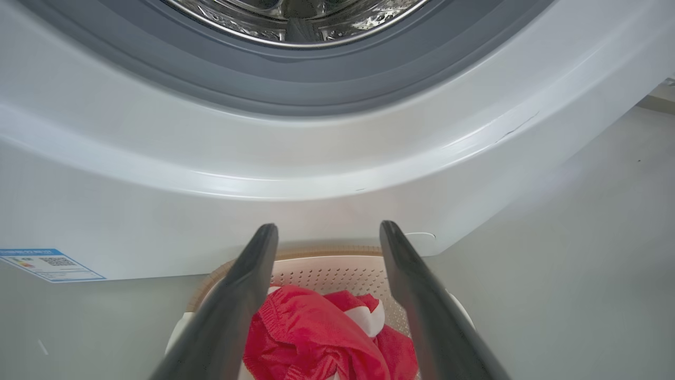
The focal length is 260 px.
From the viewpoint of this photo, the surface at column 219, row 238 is 0.266 metres away.
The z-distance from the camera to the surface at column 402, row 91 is 0.179 metres.
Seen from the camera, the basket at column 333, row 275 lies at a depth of 0.324 metres.
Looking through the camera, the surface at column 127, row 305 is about 0.358 metres away.
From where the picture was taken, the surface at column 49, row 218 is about 0.201 metres away.
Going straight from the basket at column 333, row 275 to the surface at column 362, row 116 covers 0.214 metres.
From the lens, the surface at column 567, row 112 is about 0.195 metres away.
